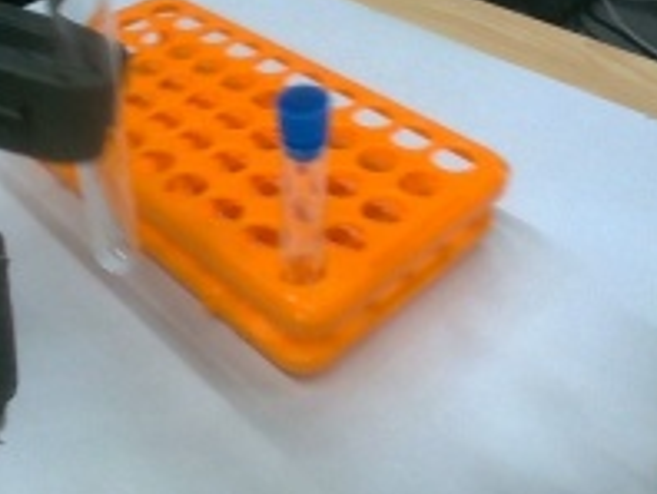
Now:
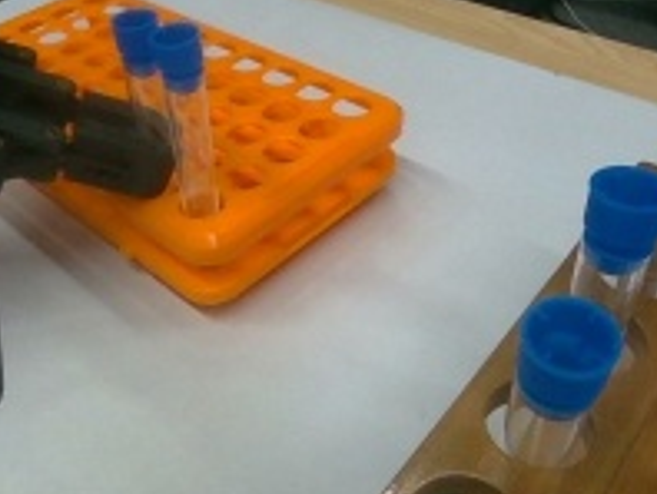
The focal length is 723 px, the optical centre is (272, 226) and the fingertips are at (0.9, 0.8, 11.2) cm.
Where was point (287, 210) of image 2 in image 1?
[392, 276]
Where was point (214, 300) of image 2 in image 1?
[306, 368]
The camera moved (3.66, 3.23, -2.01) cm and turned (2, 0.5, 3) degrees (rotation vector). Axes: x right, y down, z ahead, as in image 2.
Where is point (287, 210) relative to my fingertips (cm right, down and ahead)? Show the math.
Same point in image 1: (392, 276)
Lens distortion: small
With the camera's turn undone = (392, 276) rotated by (-2, -0.5, -3) degrees = (389, 295)
Shift in x = 389 - 287 = 102 px
Pixels from centre = 389 - 272 = 117 px
Depth = (focal length * move right - pixels from centre * move ahead) / shift = (723 * 3.66 - 117 * (-2.01)) / 102 = (2646.18 - (-235.17)) / 102 = 2881.35 / 102 = 28.2 cm
Right of the camera = (x - centre x) * depth / focal length = (287 - 272) * 28.2 / 723 = 0.6 cm
Down from the camera = (y - centre y) * depth / focal length = (210 - 226) * 28.2 / 723 = -0.6 cm
Offset = (right, down, depth) - fingertips = (0.6, -0.6, 28.2) - (0.9, 0.8, 11.2) = (-0.3, -1.4, 17.0) cm
Would the fingertips close on that exact spot? no
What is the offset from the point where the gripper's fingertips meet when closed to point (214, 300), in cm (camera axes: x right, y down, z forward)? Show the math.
Same point in image 1: (306, 368)
Lens distortion: small
With the camera's turn undone = (306, 368) rotated by (-2, -0.5, -3) degrees = (308, 392)
Shift in x = 308 - 214 = 94 px
Pixels from centre = 308 - 272 = 36 px
Depth = (focal length * move right - pixels from centre * move ahead) / shift = (723 * 3.66 - 36 * (-2.01)) / 94 = (2646.18 - (-72.36)) / 94 = 2718.54 / 94 = 28.9 cm
Right of the camera = (x - centre x) * depth / focal length = (214 - 272) * 28.9 / 723 = -2.3 cm
Down from the camera = (y - centre y) * depth / focal length = (300 - 226) * 28.9 / 723 = 3.0 cm
Offset = (right, down, depth) - fingertips = (-2.3, 3.0, 28.9) - (0.9, 0.8, 11.2) = (-3.2, 2.2, 17.7) cm
Would the fingertips close on that exact spot? no
